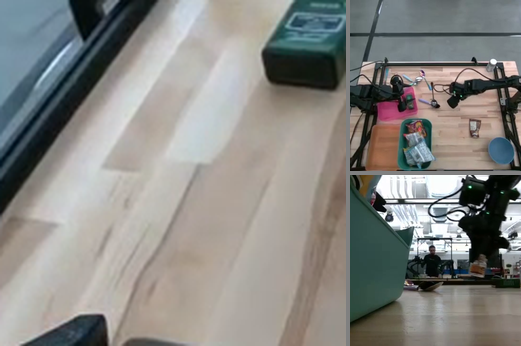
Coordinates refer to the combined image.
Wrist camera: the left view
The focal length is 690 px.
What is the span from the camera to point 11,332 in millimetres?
423

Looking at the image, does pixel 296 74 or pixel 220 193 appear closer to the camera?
pixel 220 193

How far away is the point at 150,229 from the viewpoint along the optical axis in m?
0.453

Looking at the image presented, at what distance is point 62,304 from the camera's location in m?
0.428

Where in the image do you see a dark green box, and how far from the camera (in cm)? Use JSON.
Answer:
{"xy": [315, 41], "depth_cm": 49.8}

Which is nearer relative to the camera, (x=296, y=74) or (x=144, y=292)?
(x=144, y=292)

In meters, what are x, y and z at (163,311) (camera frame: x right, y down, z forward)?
(-0.004, 0.081, 0.401)

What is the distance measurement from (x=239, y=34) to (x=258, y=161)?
16.1cm

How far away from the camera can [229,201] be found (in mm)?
450

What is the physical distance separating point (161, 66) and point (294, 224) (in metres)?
0.221

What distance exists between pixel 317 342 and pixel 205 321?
6.7 centimetres

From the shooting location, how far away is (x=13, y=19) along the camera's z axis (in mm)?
2651

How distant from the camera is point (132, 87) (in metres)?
0.573

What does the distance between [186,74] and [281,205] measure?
17.4 centimetres

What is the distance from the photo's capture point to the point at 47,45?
246.0cm

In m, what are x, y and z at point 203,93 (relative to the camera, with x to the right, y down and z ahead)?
(0.026, -0.061, 0.543)

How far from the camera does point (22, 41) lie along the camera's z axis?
8.262ft
